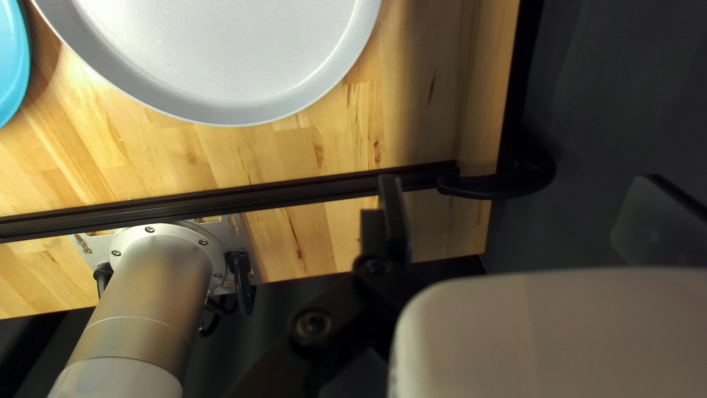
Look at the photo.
Estimate the camera's range to the spot at <577, 306>. Give it in cm.

7.1 cm.

Which one's further back, the spot at <129, 335> or the spot at <139, 203>?

The spot at <139, 203>.

i need the depth for the spot at <434, 146>
Give it in cm.

40.0 cm.

From the camera, how far is the spot at <464, 74>? Give it in cm.

35.6 cm.

